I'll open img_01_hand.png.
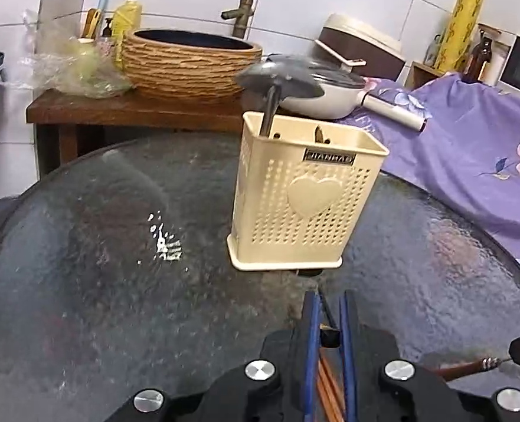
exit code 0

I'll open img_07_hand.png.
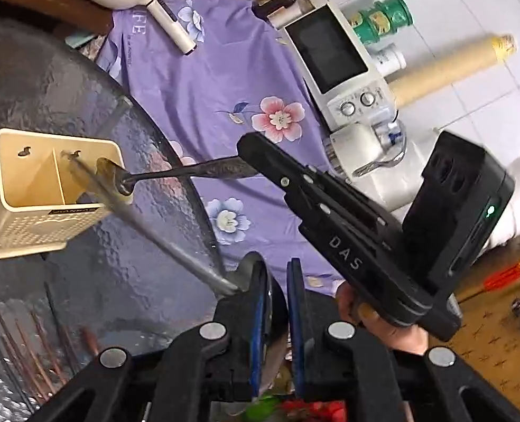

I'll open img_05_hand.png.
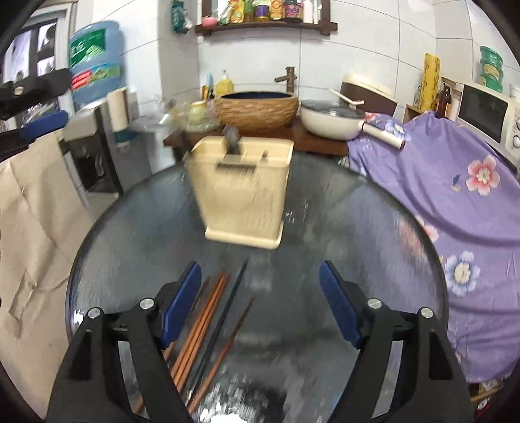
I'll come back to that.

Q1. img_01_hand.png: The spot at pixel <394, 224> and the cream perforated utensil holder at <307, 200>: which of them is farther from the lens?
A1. Comparing the spot at pixel <394, 224> with the cream perforated utensil holder at <307, 200>, the object at greater depth is the spot at pixel <394, 224>.

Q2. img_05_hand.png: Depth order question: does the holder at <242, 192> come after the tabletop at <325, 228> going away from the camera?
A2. no

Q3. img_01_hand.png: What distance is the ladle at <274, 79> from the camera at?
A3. The camera is separated from the ladle at <274, 79> by 23.6 centimeters.

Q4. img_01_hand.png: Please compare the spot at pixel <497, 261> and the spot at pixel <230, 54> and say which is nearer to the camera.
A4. Of the spot at pixel <497, 261> and the spot at pixel <230, 54>, the one in front from the camera's view is the spot at pixel <497, 261>.

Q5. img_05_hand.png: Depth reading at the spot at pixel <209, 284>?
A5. The spot at pixel <209, 284> has a depth from the camera of 28.0 centimeters.

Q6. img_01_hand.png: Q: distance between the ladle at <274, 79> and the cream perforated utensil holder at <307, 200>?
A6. In the real scene, the ladle at <274, 79> and the cream perforated utensil holder at <307, 200> are separated by 15.5 centimeters, point to point.

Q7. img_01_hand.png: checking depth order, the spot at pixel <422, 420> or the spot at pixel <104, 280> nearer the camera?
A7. Depth-wise, of the spot at pixel <422, 420> and the spot at pixel <104, 280>, the nearer is the spot at pixel <422, 420>.

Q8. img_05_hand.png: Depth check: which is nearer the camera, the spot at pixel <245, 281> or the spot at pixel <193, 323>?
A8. Between the spot at pixel <245, 281> and the spot at pixel <193, 323>, the one closer to the camera is the spot at pixel <193, 323>.

